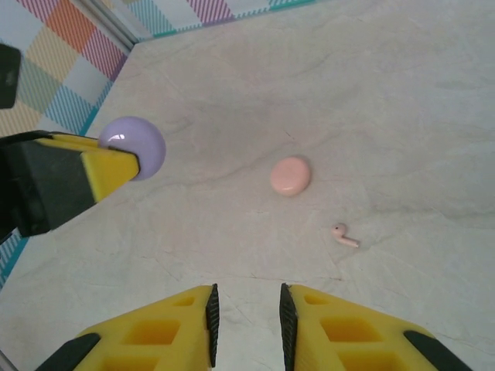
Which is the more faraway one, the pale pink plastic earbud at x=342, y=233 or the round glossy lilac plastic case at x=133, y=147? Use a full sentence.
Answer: Of the pale pink plastic earbud at x=342, y=233 and the round glossy lilac plastic case at x=133, y=147, the one with the larger depth is the pale pink plastic earbud.
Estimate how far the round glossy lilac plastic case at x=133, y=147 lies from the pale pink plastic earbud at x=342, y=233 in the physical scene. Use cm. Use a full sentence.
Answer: Measured in 3D, the distance from the pale pink plastic earbud at x=342, y=233 to the round glossy lilac plastic case at x=133, y=147 is 22.0 centimetres.
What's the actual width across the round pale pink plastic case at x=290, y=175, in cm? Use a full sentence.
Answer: Side to side, the width of the round pale pink plastic case at x=290, y=175 is about 4.8 centimetres.
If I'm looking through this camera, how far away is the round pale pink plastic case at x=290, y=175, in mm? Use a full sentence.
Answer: The range from the camera to the round pale pink plastic case at x=290, y=175 is 364 millimetres.
